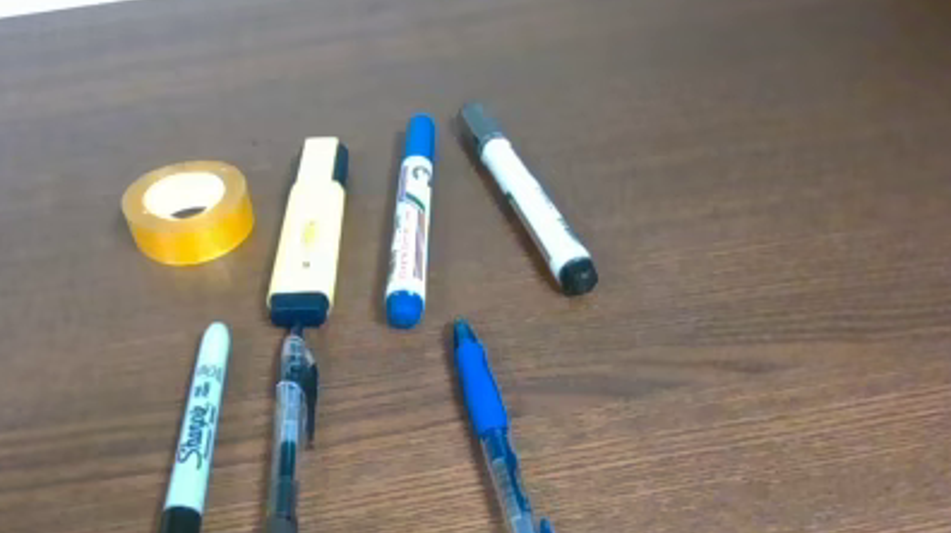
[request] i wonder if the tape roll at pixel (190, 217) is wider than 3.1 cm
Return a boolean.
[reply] True
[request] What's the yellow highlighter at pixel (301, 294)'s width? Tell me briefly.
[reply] The physical width of the yellow highlighter at pixel (301, 294) comes out to 3 cm.
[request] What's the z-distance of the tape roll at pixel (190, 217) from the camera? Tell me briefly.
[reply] From the viewpoint of this photo, the tape roll at pixel (190, 217) is 34 cm away.
